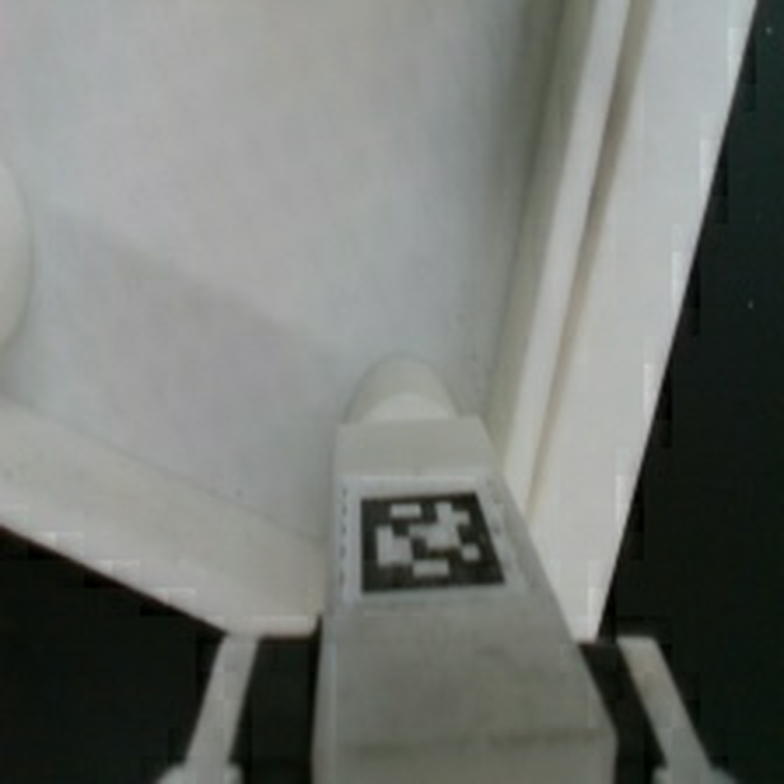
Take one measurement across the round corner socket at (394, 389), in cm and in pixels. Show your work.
Actual size ~ 2.3 cm
Opposite edges: (357, 392), (444, 387)
Size in the image = sqrt((444 - 357)**2 + (392 - 387)**2) = 87 px
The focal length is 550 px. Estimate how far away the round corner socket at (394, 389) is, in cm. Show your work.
Depth = focal length * actual size / size in the image = 550 * 2.3 / 87 = 14.5 cm
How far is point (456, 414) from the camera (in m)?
0.146
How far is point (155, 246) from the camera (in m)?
0.139
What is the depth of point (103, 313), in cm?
14.0
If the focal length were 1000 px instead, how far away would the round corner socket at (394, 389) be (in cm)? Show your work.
Depth = focal length * actual size / size in the image = 1000 * 2.3 / 87 = 26.4 cm
